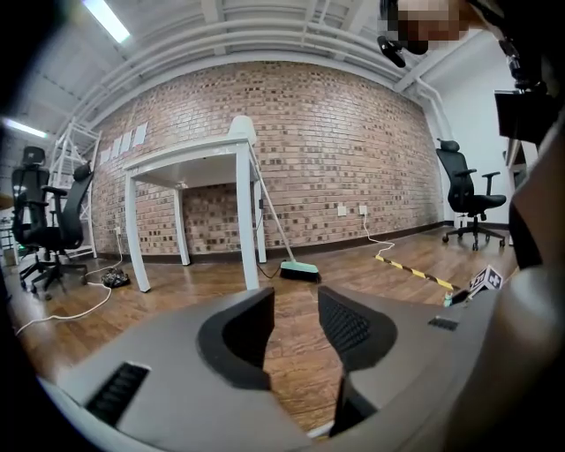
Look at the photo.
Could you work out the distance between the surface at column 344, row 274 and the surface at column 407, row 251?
about 711 millimeters
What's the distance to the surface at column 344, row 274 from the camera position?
about 739 millimeters
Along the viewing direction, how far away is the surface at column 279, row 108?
about 1072 millimeters
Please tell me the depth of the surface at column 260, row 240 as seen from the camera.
about 1056 millimeters
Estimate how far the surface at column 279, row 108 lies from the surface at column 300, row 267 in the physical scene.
about 1439 millimeters
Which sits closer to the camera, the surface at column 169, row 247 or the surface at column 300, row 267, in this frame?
the surface at column 300, row 267
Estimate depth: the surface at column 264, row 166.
about 1098 millimeters
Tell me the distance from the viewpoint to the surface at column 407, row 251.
about 917 millimeters
